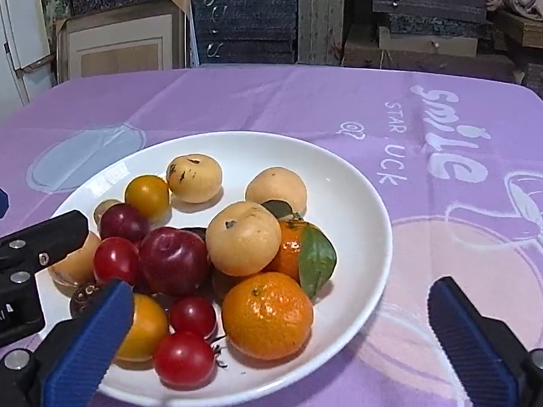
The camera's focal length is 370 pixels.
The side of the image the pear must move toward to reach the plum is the left.
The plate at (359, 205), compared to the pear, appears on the right side in the image.
